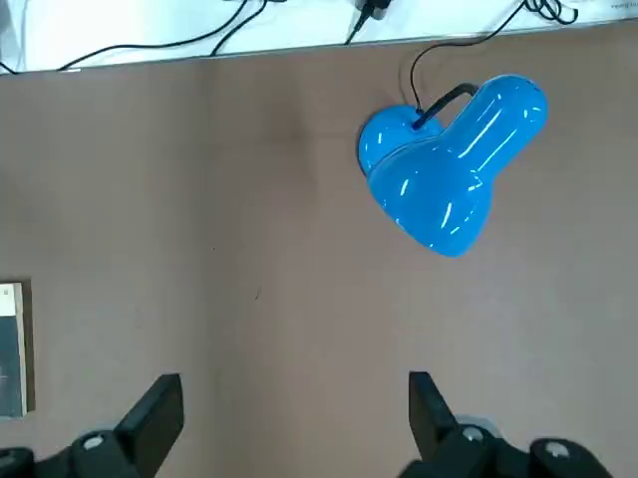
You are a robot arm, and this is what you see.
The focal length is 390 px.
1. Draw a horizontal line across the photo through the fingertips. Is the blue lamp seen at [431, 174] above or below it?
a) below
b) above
b) above
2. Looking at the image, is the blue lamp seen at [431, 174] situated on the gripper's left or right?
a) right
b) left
a) right
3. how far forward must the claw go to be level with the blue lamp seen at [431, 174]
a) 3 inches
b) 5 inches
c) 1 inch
b) 5 inches
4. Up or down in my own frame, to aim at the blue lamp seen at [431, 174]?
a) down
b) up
b) up
